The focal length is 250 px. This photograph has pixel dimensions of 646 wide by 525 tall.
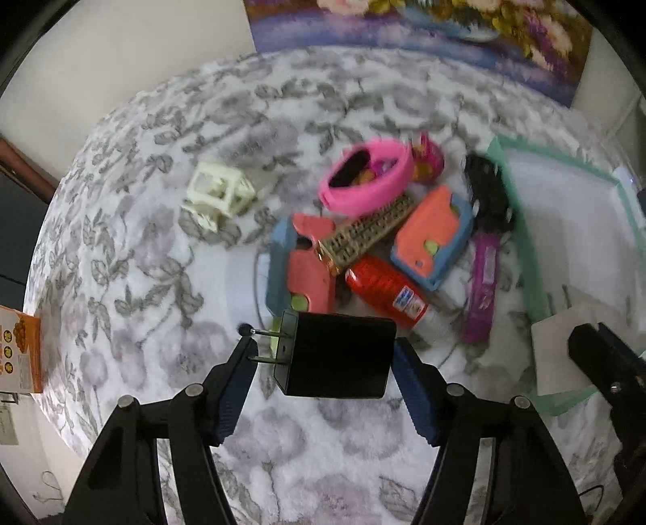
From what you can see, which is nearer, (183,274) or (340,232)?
(340,232)

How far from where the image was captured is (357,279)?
0.147m

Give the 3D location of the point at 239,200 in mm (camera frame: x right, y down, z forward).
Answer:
(-69, -64, 193)

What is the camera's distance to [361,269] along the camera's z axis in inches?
5.81

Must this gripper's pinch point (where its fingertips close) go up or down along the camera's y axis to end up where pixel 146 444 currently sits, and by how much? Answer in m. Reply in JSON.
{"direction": "down", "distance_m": 0.020}

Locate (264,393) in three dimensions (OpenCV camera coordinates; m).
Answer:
(-0.039, 0.079, 0.152)

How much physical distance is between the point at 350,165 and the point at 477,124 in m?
0.178

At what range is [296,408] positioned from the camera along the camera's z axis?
0.148 meters

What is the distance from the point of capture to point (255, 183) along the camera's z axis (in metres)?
0.197

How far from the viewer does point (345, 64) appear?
23.9cm

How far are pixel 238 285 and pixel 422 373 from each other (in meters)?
0.098

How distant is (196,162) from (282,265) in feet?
0.497

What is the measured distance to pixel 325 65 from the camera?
24.2 centimetres

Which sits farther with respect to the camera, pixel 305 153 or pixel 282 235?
pixel 305 153

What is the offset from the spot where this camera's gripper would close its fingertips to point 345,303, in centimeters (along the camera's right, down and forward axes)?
(1.6, -1.8, 3.2)

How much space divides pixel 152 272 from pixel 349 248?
17.5 cm

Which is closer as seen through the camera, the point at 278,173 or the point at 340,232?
the point at 340,232

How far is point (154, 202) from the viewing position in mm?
204

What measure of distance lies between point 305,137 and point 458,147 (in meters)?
0.147

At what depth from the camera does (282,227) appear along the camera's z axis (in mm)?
152

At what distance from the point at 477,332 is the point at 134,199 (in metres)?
0.352

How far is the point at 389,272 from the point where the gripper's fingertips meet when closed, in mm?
59

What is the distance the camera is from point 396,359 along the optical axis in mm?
107

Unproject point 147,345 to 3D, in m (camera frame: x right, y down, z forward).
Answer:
(-0.151, 0.058, 0.170)

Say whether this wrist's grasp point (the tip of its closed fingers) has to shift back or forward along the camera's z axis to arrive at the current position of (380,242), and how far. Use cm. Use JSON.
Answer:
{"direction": "forward", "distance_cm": 3.0}
